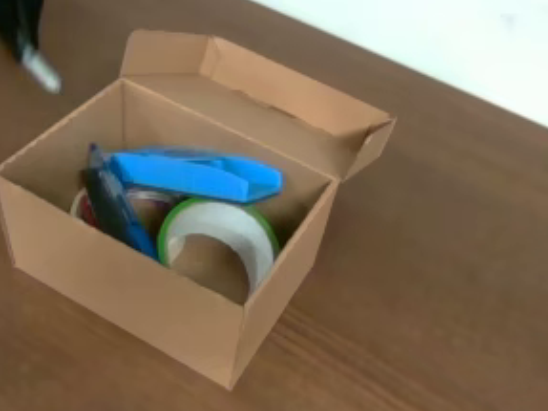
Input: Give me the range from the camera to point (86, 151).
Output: Around 48.5 centimetres.
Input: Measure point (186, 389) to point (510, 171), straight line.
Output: Roughly 40.4 centimetres.
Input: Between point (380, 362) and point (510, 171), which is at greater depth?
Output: It would be point (510, 171).
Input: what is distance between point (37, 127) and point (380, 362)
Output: roughly 37.6 centimetres
